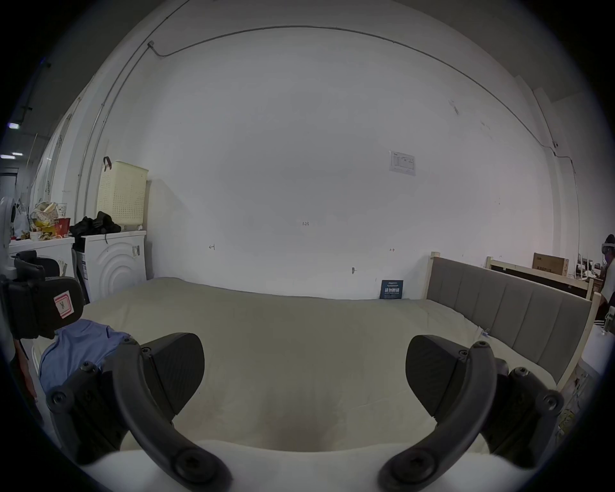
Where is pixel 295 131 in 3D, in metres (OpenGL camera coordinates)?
(-0.086, 0.790, -1.095)

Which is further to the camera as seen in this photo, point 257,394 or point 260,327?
point 260,327

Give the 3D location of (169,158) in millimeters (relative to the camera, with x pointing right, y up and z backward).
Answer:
(-1124, 718, -1093)

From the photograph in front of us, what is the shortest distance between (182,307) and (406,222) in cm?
145.3

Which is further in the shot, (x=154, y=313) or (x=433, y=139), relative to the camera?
(x=433, y=139)

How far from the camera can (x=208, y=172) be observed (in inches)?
43.80

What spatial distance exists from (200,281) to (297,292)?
726 millimetres

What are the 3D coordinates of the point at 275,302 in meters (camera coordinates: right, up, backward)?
(-0.180, -0.315, -0.982)

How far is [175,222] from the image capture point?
1138 millimetres

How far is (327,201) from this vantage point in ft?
3.734

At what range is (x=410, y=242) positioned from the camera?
1161 mm

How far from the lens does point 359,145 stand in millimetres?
1104

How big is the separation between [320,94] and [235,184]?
0.936 meters

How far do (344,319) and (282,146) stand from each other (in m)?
1.124

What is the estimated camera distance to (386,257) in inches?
46.05

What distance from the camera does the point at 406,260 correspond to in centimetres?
117.0

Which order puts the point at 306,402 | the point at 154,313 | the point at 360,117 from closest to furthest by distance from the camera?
the point at 306,402 < the point at 154,313 < the point at 360,117

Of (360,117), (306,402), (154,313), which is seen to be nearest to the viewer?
(306,402)

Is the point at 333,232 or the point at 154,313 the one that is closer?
the point at 154,313

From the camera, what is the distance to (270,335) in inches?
25.53

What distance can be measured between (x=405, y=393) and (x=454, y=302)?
0.732 metres

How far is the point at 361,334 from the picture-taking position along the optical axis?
68.0 cm

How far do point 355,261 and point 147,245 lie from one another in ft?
5.462
